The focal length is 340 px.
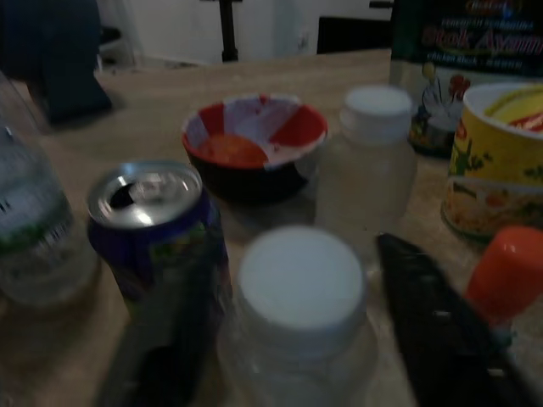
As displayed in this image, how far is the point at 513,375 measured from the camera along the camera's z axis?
6.2 centimetres

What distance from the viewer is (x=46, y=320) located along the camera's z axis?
22.9cm

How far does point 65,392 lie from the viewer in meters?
0.196

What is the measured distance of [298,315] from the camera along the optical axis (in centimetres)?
9.0

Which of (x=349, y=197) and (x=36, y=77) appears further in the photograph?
(x=36, y=77)

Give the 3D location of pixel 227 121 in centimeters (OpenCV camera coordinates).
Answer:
(-4.5, -8.3, 33.6)

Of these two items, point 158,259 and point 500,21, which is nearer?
point 158,259

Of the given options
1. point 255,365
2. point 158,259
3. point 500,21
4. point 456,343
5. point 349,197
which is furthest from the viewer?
point 500,21

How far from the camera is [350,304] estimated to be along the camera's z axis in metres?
0.092

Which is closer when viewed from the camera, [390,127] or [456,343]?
[456,343]

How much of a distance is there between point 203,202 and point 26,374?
0.522 feet

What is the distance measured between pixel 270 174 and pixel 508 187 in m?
0.164

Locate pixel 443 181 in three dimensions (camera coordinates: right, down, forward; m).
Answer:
(0.168, -0.025, 0.337)

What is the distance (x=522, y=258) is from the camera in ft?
0.493

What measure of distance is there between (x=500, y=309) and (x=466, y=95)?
15.4 centimetres

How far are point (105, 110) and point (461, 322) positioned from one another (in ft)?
1.653

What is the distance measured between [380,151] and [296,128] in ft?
0.499

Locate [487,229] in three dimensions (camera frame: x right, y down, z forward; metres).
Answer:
(0.161, 0.018, 0.257)

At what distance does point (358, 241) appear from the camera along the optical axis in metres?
0.228

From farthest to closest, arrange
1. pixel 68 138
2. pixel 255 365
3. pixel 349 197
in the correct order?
pixel 68 138 → pixel 349 197 → pixel 255 365

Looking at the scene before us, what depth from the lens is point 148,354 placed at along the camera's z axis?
6.4 centimetres

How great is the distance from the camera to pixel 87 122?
441 millimetres

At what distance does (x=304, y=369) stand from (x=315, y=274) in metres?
0.028
